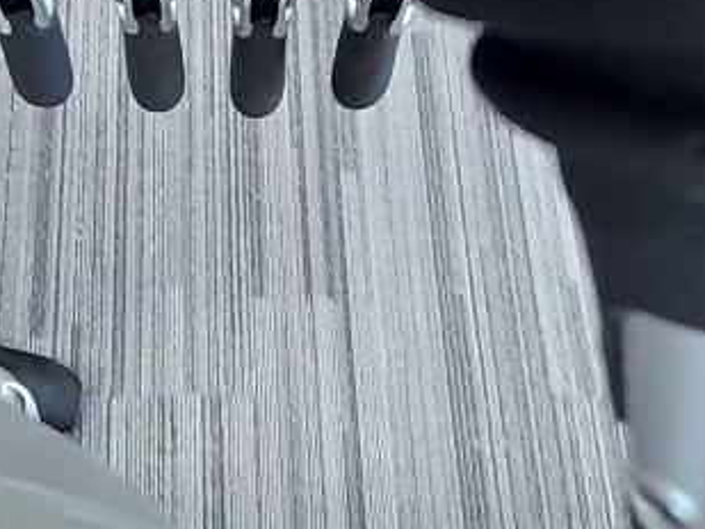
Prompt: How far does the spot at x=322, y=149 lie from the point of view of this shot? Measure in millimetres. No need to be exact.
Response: 709 millimeters.

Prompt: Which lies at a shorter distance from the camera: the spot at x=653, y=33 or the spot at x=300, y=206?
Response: The spot at x=653, y=33.

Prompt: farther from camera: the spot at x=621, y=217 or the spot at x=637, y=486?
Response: The spot at x=637, y=486.

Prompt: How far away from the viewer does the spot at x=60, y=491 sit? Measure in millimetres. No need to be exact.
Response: 209 millimeters.

